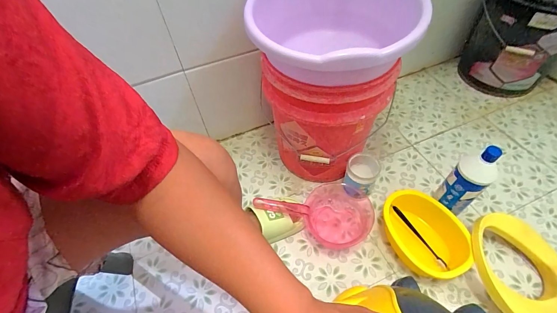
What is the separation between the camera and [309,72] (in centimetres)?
47.8

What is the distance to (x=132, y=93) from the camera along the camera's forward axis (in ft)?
0.731

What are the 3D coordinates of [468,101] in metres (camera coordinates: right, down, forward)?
(0.689, -0.201, 1.000)

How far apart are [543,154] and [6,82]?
1204 mm

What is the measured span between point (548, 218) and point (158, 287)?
1035 millimetres

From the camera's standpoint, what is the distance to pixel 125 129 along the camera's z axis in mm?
206

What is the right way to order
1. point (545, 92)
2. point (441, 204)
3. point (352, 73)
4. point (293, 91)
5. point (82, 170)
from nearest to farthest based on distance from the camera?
point (82, 170)
point (352, 73)
point (293, 91)
point (441, 204)
point (545, 92)

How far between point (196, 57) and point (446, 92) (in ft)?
2.944

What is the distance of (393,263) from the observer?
69.0 cm

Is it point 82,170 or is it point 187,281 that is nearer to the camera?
point 82,170

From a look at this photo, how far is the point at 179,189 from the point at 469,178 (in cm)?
60.9

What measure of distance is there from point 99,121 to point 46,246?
0.816 feet

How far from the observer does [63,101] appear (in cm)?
16.4

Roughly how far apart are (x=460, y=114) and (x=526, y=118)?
0.704 feet

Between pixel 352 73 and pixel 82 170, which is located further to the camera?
pixel 352 73

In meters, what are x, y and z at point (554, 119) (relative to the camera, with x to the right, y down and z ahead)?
(0.938, -0.127, 0.938)

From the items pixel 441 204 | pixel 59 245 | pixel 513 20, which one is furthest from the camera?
pixel 513 20

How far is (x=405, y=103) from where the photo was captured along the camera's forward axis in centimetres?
101.4

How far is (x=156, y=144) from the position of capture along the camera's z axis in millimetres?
227

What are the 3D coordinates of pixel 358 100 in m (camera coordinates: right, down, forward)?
(0.160, -0.111, 0.550)

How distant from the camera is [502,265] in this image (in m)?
0.672

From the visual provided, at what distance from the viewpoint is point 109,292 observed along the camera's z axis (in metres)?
0.691

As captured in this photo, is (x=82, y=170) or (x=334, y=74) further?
(x=334, y=74)
